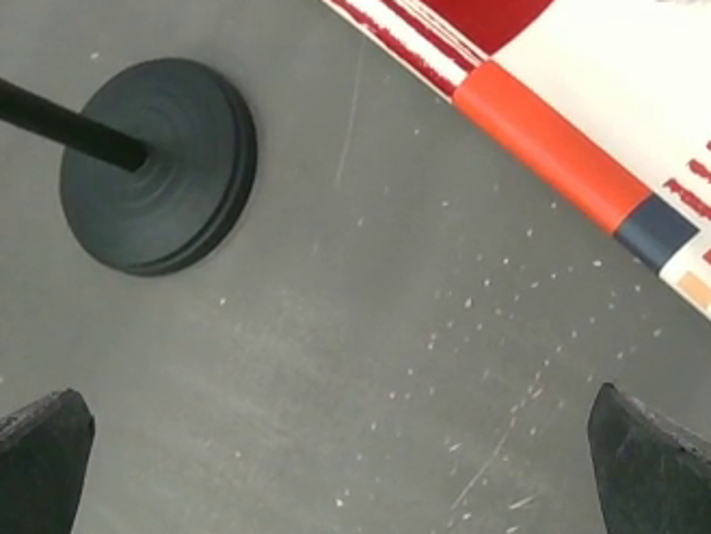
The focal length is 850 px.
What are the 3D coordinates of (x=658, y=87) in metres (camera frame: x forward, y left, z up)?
(0.344, -0.123, 0.072)

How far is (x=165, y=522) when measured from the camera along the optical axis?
396mm

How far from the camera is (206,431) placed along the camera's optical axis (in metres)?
0.397

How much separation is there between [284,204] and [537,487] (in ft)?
0.570

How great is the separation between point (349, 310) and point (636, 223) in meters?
0.129

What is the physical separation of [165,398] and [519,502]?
0.177 metres

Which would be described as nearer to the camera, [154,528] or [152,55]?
[154,528]

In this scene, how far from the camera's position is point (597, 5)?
1.182 feet

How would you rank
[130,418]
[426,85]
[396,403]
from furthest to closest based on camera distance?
[130,418]
[426,85]
[396,403]

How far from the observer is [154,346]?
1.373 feet

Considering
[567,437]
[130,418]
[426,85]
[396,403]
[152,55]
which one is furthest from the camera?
[152,55]

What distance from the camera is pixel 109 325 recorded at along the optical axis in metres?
0.432

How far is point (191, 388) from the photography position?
15.95 inches

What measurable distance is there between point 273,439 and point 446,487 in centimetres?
8.4

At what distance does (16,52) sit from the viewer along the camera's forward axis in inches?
19.61

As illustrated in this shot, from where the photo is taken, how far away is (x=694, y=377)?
0.318 meters

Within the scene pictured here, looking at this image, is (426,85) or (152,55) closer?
(426,85)

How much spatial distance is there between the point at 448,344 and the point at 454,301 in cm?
1.9

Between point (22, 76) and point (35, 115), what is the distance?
15.8 cm

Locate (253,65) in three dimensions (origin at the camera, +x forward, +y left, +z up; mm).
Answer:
(428, 51, 100)

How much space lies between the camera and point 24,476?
120mm

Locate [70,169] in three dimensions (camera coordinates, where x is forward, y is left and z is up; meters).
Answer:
(0.445, 0.149, 0.051)

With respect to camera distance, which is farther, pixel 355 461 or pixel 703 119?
pixel 355 461
